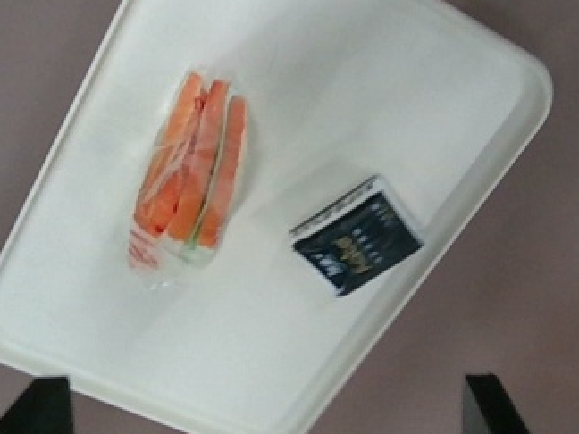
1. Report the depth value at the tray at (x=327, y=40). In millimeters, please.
About 416mm
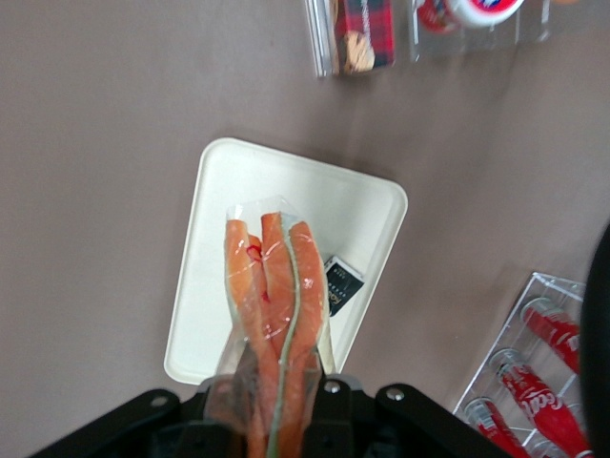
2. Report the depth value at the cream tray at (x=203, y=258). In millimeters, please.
About 493mm
